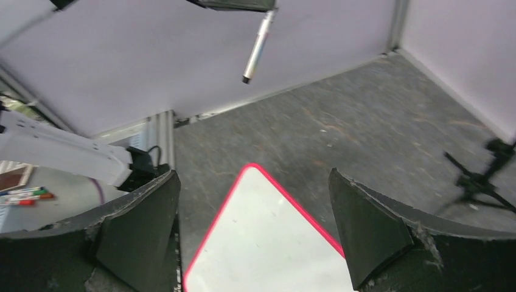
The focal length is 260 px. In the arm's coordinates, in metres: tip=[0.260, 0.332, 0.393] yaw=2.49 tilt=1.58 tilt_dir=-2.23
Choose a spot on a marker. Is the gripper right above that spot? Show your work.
Marker: at (269, 16)
Spot straight below the gripper: (288, 275)
Gap right in the picture ≈ 0.014 m (measured in the arm's xy plane; from this camera angle, the point appears left of the landing spot)
Gap up in the picture ≈ 0.214 m
Picture right, in the arm's axes = (cos(yaw), sin(yaw)) = (cos(2.49), sin(2.49)) = (-0.795, 0.606)
Picture up, in the arm's axes = (-sin(yaw), cos(yaw)) = (-0.606, -0.795)
Move = gap right * picture right + gap up * picture up = 0.014 * (-0.795, 0.606) + 0.214 * (-0.606, -0.795) = (-0.141, -0.162) m
Goal = tip + move = (0.260, 0.332) + (-0.141, -0.162) = (0.119, 0.170) m
Distance to move = sqrt((-0.141)^2 + (-0.162)^2) = 0.215 m
Lined up (within 0.02 m)? 0.215 >= 0.02, so no
